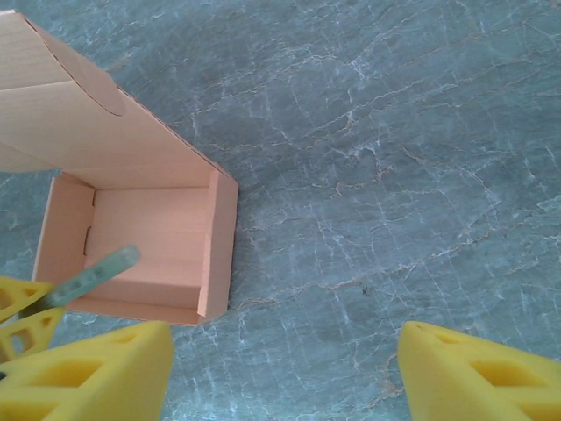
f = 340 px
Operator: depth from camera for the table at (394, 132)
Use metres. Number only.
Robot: 0.252
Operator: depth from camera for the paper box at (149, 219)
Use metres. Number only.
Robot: 0.297
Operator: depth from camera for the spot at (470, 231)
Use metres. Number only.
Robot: 0.224
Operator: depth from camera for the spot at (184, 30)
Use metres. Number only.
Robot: 0.333
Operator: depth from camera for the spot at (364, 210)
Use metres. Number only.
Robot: 0.247
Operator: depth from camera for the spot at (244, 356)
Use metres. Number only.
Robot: 0.250
